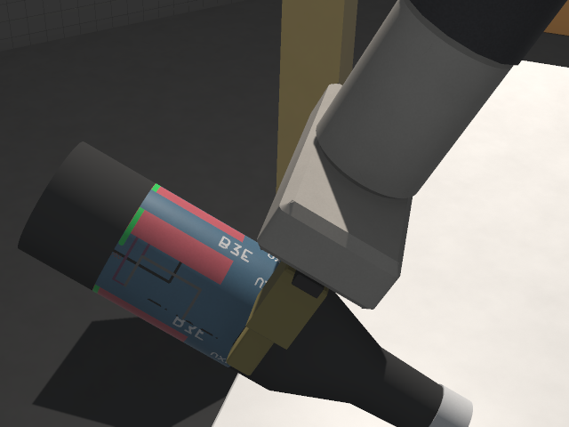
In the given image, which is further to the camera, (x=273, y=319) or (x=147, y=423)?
(x=147, y=423)

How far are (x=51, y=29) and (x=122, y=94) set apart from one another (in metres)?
0.453

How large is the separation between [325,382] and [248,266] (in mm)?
67

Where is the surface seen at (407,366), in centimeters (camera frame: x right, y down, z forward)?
(6.1, 7.6, 45.6)

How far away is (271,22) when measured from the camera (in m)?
3.158

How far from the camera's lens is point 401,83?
1.165 feet

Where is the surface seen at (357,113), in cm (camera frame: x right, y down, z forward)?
(2.9, -4.0, 36.9)

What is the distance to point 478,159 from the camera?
1.049m

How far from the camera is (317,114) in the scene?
42.2 centimetres

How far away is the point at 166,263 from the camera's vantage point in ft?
1.375

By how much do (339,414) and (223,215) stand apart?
4.955 feet

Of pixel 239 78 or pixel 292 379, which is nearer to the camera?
pixel 292 379

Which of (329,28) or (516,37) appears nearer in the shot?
(516,37)

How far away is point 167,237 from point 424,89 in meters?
0.140

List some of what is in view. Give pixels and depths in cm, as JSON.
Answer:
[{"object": "bottle", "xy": [214, 290], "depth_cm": 42.1}]

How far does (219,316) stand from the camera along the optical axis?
0.423 m

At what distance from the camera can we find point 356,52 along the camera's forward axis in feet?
9.804

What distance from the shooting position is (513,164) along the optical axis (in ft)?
3.424
